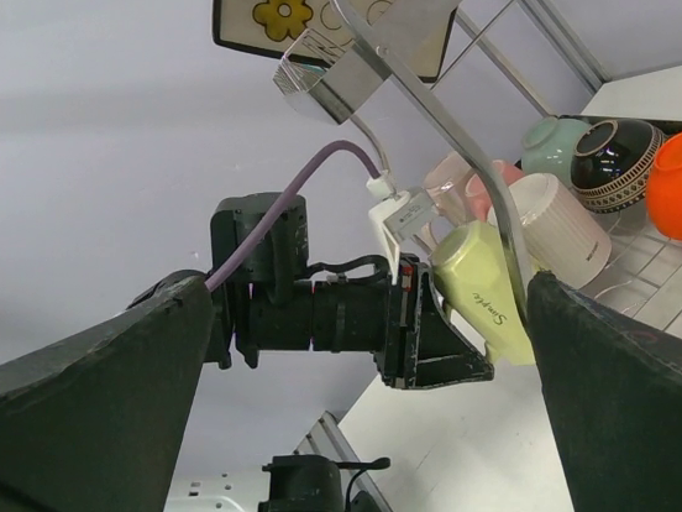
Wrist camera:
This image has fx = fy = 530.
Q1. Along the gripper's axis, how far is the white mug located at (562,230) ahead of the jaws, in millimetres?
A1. 224 millimetres.

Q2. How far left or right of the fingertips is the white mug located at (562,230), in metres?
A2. Right: 0.176 metres.

